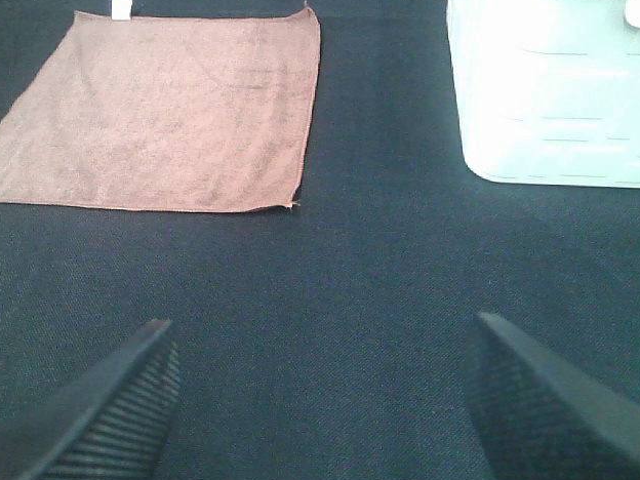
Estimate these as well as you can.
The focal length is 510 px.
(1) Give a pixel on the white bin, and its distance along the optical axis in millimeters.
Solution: (x=549, y=95), 396 mm
